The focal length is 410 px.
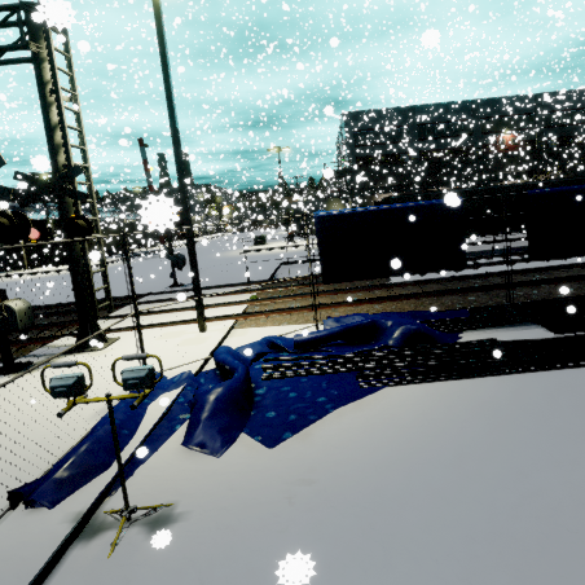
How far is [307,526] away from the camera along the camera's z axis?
4.46 meters

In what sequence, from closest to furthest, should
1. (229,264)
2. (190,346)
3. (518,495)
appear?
(518,495)
(190,346)
(229,264)

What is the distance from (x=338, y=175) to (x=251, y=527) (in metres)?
53.5

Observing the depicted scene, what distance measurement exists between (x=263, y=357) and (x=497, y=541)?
6386 mm

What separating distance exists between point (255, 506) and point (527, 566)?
2.75 metres

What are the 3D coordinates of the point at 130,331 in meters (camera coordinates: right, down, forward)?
(-4.89, 1.15, 13.36)

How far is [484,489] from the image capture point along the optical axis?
4.51 meters

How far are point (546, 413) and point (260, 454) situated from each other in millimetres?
4079

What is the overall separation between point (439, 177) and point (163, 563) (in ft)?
173

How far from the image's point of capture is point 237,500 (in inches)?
199

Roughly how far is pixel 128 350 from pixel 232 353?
3.80m

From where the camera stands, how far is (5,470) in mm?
6249

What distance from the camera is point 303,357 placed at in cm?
855

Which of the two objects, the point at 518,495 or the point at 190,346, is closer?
the point at 518,495

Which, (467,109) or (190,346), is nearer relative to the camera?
(190,346)

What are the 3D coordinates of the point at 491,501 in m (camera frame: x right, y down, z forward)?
(2.09, 2.17, 4.34)

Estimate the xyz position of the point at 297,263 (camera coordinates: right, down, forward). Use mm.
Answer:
(386, -2005, 27622)

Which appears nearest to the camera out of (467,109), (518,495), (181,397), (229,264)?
(518,495)

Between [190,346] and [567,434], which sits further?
[190,346]

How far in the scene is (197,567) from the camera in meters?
4.21

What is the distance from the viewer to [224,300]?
16512 millimetres

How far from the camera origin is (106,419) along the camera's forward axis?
6.78 m

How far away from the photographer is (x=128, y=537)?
4750 mm
